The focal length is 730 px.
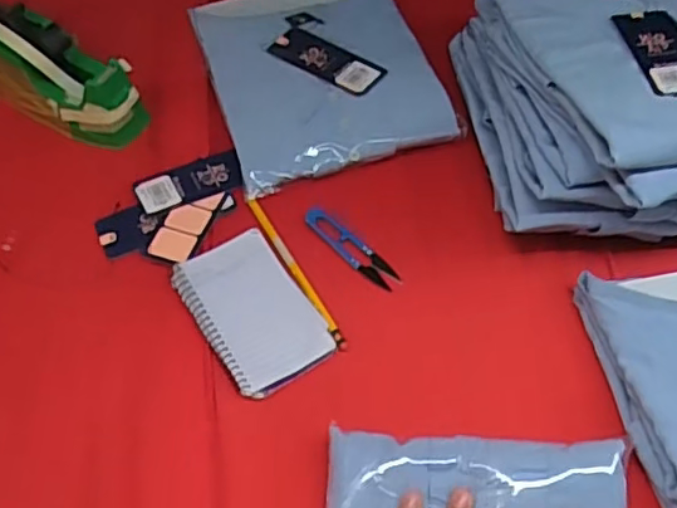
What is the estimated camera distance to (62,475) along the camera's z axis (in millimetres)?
528

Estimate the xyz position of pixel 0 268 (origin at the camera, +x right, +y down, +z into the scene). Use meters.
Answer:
(-0.291, 0.012, 0.633)

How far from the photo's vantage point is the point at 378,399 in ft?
1.802

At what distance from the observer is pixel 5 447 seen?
54.4 cm

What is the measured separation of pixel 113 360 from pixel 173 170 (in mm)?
198

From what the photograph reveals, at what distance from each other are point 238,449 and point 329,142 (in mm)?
287

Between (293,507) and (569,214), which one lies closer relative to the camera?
(293,507)

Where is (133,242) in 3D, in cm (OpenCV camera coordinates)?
(-18.1, -1.1, 64.6)

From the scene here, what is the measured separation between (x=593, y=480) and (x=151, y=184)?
1.471 feet

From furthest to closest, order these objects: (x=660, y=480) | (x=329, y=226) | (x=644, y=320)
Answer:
(x=329, y=226) → (x=644, y=320) → (x=660, y=480)

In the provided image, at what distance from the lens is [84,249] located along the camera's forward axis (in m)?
0.641

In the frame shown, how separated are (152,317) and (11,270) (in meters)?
0.138

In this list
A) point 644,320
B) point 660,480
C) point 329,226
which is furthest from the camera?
point 329,226

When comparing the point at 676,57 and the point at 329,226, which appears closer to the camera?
the point at 676,57

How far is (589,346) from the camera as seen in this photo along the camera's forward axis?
0.575m

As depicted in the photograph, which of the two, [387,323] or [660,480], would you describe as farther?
[387,323]

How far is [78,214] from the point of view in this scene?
2.173ft

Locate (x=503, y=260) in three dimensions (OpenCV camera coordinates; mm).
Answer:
(143, 6, 626)

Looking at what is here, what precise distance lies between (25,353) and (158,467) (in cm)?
14.7

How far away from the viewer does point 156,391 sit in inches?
22.27

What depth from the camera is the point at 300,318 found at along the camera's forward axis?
596 mm

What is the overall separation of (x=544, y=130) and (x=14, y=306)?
18.07 inches

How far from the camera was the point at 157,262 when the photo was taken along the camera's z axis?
626 millimetres
